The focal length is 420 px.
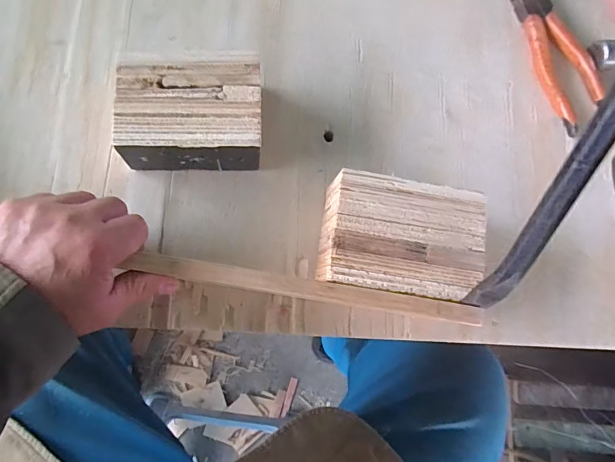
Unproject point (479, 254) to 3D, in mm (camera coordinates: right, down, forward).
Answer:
(133, 19, 345)

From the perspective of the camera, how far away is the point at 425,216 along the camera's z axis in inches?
13.54

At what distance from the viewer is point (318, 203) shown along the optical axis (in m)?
0.400

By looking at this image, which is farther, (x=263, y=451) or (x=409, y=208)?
(x=263, y=451)

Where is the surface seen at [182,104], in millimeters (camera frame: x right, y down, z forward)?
(-103, -104, 337)

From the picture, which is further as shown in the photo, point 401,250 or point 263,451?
point 263,451

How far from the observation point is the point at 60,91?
1.296 feet

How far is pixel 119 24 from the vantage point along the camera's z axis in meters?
0.413

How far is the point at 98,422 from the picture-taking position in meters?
0.419

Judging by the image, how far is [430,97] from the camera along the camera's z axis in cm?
43.6

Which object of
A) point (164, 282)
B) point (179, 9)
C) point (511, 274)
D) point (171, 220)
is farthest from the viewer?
point (179, 9)

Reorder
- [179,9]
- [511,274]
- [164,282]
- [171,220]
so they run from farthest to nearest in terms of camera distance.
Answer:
[179,9], [171,220], [164,282], [511,274]

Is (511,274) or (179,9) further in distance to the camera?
(179,9)

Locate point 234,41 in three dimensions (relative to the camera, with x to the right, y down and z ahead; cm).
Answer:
(-7.3, -19.0, 41.7)

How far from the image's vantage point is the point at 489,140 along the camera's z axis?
0.434 m

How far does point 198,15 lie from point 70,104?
158mm

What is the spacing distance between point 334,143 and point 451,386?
30.0cm

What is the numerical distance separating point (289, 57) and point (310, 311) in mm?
251

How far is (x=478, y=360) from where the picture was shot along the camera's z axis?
0.498m

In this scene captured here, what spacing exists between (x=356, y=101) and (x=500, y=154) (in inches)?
5.82

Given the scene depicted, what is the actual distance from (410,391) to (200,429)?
0.619m

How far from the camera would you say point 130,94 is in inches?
13.12

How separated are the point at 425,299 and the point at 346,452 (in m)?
0.208
